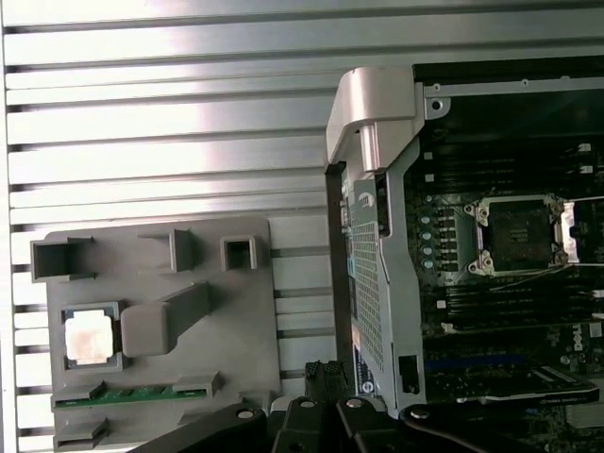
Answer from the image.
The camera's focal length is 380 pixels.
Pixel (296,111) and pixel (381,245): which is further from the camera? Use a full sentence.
Looking at pixel (296,111) and pixel (381,245), the one further back is pixel (296,111).
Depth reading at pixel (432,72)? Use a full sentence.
The camera sees pixel (432,72) at a depth of 203 millimetres.
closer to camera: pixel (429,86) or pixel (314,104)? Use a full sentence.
Comparing pixel (429,86) with pixel (314,104), the nearer to the camera is pixel (429,86).
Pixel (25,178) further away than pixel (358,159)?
yes
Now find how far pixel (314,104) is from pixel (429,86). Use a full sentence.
The actual distance between pixel (429,86) and pixel (314,104) is close to 185 millimetres.
